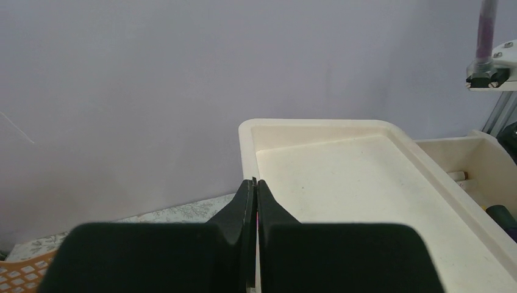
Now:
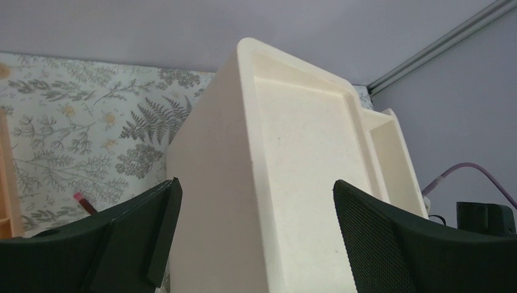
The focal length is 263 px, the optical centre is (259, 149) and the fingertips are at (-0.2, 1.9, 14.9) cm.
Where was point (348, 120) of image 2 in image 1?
[395, 153]
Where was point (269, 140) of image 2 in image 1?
[291, 192]
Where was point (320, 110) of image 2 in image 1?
[352, 154]
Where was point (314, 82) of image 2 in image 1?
[337, 132]
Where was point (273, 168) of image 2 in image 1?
[298, 214]
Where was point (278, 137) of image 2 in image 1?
[302, 186]
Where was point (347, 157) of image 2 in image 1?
[400, 187]
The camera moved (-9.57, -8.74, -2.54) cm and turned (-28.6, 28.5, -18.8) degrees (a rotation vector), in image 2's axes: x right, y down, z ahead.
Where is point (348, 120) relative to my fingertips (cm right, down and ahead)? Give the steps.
Match in image 1: (395, 153)
Lens distortion: small
With the camera's turn undone = (395, 153) rotated by (28.6, -28.5, 18.8) degrees = (272, 42)
Disparity in y = 42 - 120 = -78 px
Pixels from centre = 42 - 149 = -107 px
Depth = (focal length * move down - pixels from centre * move ahead) / disparity = (263 * (-8.74) - (-107) * (-2.54)) / (-78) = (-2298.62 - 271.78) / (-78) = -2570.4 / (-78) = 33.0 cm
Right of the camera = (x - centre x) * depth / focal length = (348 - 259) * 33.0 / 263 = 11.2 cm
Down from the camera = (y - centre y) * depth / focal length = (120 - 149) * 33.0 / 263 = -3.6 cm
Offset = (right, down, depth) - fingertips = (11.2, -3.6, 33.0) - (-0.2, 1.9, 14.9) = (11.4, -5.5, 18.1) cm
If I closed now, would that point be between the fingertips? no
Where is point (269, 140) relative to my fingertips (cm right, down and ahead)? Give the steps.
Match in image 1: (291, 192)
Lens distortion: small
With the camera's turn undone = (291, 192) rotated by (28.6, -28.5, 18.8) degrees = (159, 39)
Disparity in x = 159 - 269 = -110 px
Pixels from centre = 159 - 259 = -100 px
Depth = (focal length * move right - pixels from centre * move ahead) / disparity = (263 * (-9.57) - (-100) * (-2.54)) / (-110) = (-2516.91 - 254) / (-110) = -2770.91 / (-110) = 25.2 cm
Right of the camera = (x - centre x) * depth / focal length = (269 - 259) * 25.2 / 263 = 1.0 cm
Down from the camera = (y - centre y) * depth / focal length = (140 - 149) * 25.2 / 263 = -0.9 cm
Offset = (right, down, depth) - fingertips = (1.0, -0.9, 25.2) - (-0.2, 1.9, 14.9) = (1.2, -2.8, 10.3) cm
If I closed now, would that point be between the fingertips? no
